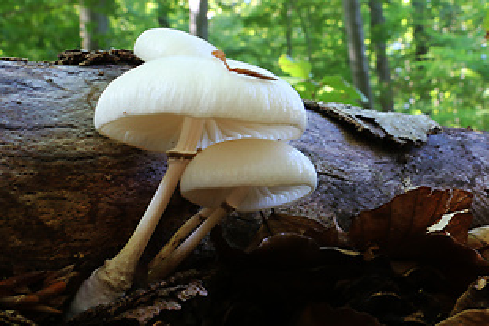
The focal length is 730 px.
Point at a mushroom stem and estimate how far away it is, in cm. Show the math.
Location: (144, 230)
Endpoints: (71, 317), (204, 122)
Apparent size = √((204 - 71)² + (317 - 122)²) = 236 px
Physical size ≈ 7.3 cm
Depth = focal length × physical size / apparent size = 730 × 7.3 / 236 = 22.6 cm
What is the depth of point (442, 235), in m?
0.224
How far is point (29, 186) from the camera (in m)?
0.226
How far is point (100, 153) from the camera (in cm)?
24.2
